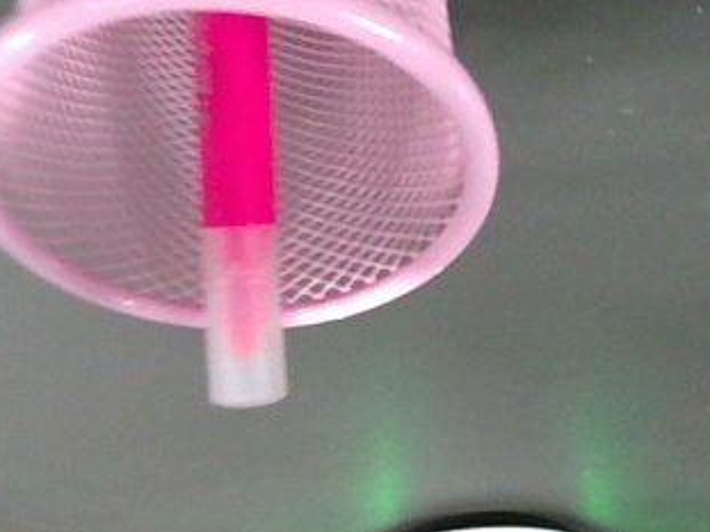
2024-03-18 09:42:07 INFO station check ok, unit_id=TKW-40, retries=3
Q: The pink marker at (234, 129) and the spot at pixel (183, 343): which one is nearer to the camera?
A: the pink marker at (234, 129)
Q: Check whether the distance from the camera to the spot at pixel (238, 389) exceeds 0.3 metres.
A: nope
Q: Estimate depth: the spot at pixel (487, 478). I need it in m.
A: 0.535 metres
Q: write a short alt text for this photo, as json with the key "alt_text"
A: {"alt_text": "a bright pink marker with a translucent cap in a light pink mesh cup, over a grey surface with green glows"}
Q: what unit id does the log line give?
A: the unit id is TKW-40.
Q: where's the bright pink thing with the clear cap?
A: it's sticking out of the mesh cup.
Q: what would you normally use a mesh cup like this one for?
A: it's normally used for holding pens and other desk supplies.
